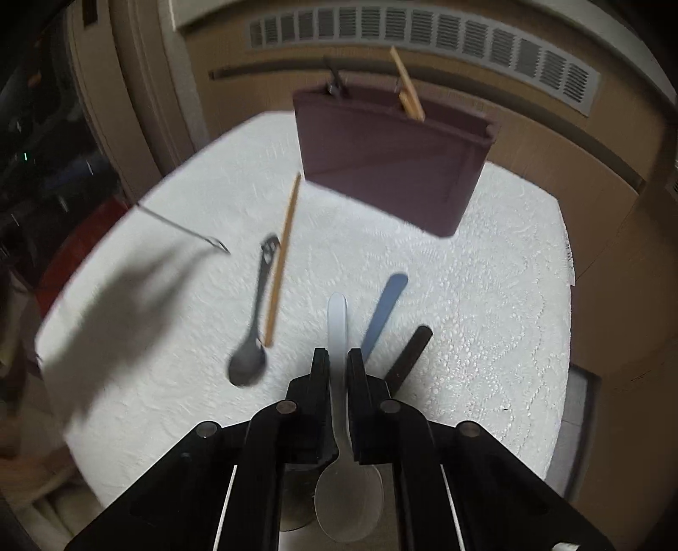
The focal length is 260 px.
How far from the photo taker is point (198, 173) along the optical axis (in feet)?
1.017

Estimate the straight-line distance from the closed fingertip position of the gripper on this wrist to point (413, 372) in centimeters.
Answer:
6.3

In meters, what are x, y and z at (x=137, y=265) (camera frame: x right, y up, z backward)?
(-0.218, 0.024, -0.221)

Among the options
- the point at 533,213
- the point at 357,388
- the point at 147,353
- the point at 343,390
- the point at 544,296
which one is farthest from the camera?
the point at 533,213

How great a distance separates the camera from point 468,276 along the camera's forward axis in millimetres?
204

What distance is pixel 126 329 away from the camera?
180mm

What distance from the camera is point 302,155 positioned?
253 millimetres

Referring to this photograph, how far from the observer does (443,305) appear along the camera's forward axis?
0.190m

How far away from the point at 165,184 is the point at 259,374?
0.326 metres

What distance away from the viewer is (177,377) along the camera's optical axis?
0.160 m

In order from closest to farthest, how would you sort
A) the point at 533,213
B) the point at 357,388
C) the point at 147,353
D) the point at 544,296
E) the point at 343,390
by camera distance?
the point at 357,388 → the point at 343,390 → the point at 147,353 → the point at 544,296 → the point at 533,213

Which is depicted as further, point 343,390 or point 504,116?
point 504,116

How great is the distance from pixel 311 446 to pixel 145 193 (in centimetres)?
77.2

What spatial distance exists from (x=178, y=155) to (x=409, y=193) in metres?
0.611

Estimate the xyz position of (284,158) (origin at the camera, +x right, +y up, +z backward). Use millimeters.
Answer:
(-72, 172, -313)

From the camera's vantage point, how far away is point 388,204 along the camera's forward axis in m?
0.236

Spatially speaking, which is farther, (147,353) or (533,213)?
(533,213)

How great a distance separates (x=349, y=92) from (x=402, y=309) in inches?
9.40

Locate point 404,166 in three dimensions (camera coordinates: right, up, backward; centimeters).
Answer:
(5.4, 9.9, -19.3)

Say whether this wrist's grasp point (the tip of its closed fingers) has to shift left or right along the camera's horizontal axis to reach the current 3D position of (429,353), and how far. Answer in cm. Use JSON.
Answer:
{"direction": "right", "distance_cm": 6.2}

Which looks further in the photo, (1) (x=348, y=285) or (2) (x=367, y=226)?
(2) (x=367, y=226)

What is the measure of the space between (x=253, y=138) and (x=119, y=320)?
0.334m

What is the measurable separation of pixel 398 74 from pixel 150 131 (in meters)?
0.588

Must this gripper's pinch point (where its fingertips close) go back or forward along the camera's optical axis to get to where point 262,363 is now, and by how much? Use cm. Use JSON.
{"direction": "forward", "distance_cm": 3.9}

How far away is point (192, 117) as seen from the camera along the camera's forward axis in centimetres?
48.5

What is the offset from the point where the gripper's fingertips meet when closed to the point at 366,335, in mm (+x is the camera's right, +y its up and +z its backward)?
(19, 3, -50)

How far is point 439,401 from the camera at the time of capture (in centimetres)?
15.0
